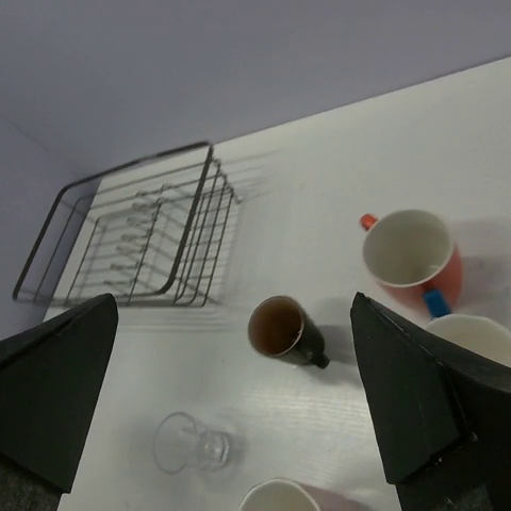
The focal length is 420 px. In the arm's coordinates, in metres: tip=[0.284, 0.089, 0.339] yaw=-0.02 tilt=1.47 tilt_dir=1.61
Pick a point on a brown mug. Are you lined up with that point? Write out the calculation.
Brown mug: pixel (282, 329)
Spot straight below the gripper: (447, 439)
Offset right in the image ≈ -0.148 m
Offset up in the image ≈ 0.130 m
Image right, in the arm's axes = (cos(yaw), sin(yaw)) = (cos(-0.02), sin(-0.02)) = (1.000, -0.020)
Image up, in the arm's axes = (-sin(yaw), cos(yaw)) = (0.020, 1.000)
Move = offset right × image right + offset up × image up = -0.148 × (1.000, -0.020) + 0.130 × (0.020, 1.000) = (-0.145, 0.133) m
Goal = tip + move = (0.284, 0.089) + (-0.145, 0.133) = (0.139, 0.222) m
Length of the move = √((-0.145)² + 0.133²) = 0.197 m
Lined up (within 0.02 m)? 0.197 ≥ 0.02, so no
